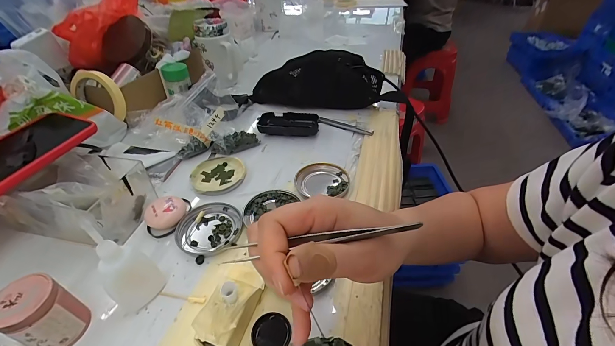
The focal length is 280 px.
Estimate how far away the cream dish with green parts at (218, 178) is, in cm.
42.9
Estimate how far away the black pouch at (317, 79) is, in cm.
59.1
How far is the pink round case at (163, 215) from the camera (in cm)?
36.4
